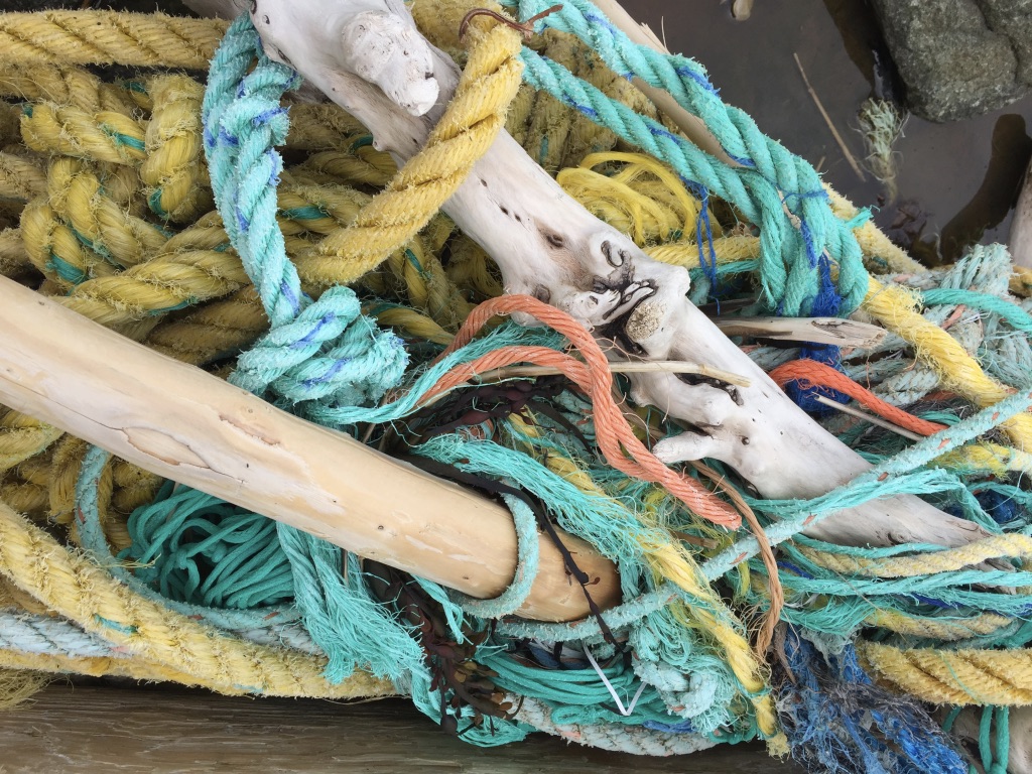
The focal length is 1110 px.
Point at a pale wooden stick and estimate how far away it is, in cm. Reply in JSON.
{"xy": [804, 330], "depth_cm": 99.6}
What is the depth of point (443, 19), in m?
1.075
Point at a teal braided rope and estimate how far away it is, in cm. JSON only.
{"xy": [261, 244], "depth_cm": 89.8}
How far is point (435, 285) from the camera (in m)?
1.087
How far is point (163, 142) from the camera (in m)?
1.013
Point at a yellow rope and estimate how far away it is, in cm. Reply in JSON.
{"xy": [688, 583], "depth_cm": 96.3}
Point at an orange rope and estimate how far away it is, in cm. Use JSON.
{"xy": [593, 388], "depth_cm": 91.4}
